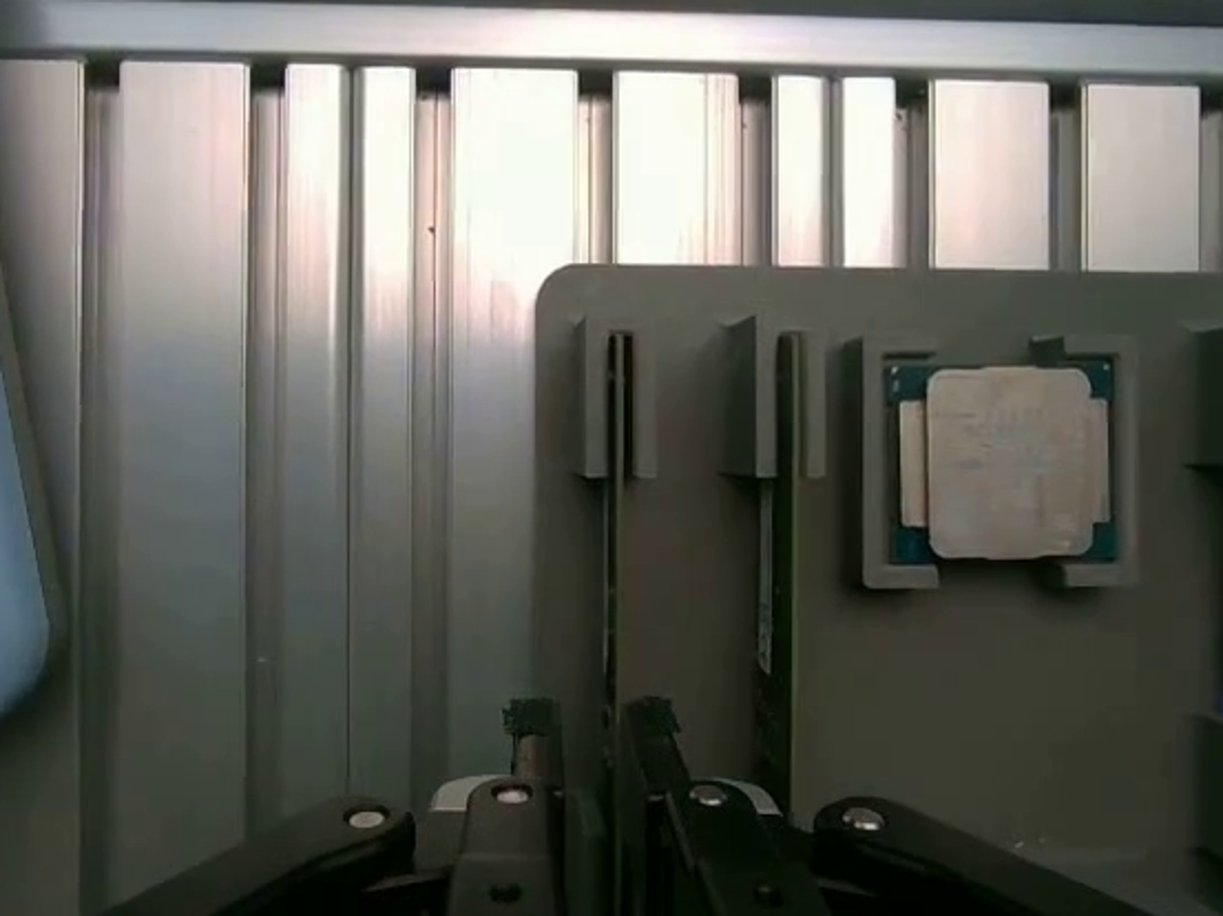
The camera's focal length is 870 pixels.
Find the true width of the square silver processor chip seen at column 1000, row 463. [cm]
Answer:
3.9 centimeters
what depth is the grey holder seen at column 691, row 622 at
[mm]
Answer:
205 millimeters
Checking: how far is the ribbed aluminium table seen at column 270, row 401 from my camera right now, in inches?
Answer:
8.3 inches
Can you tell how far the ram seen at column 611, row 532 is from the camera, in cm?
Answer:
18.7 centimeters
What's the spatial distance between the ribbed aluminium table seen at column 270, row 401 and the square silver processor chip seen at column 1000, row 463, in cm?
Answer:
17.0 centimeters
